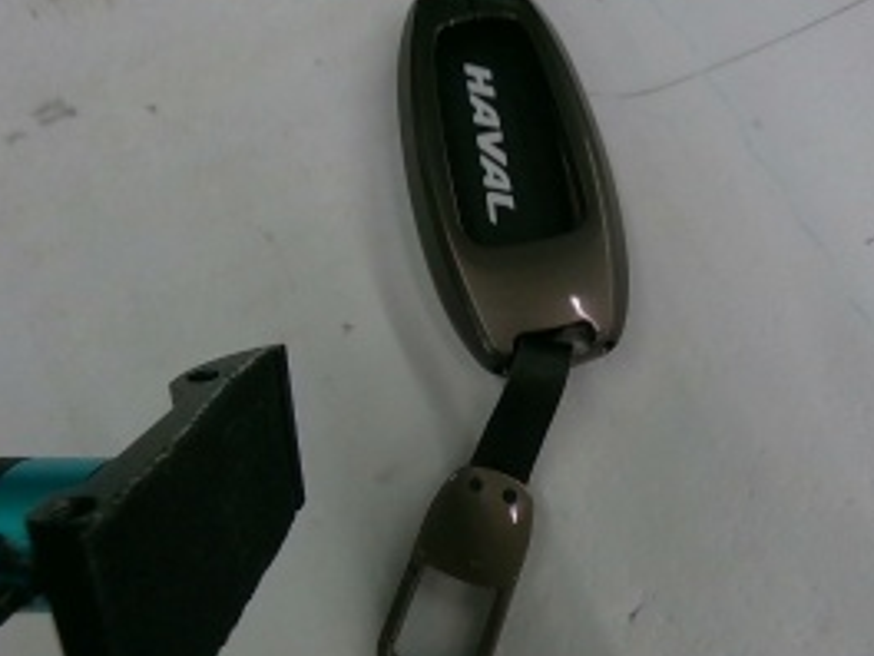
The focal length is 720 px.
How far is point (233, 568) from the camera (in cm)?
8.1
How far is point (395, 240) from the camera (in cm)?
15.7
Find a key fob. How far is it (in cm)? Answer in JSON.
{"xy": [501, 147], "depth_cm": 14.7}
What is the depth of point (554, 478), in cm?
14.7
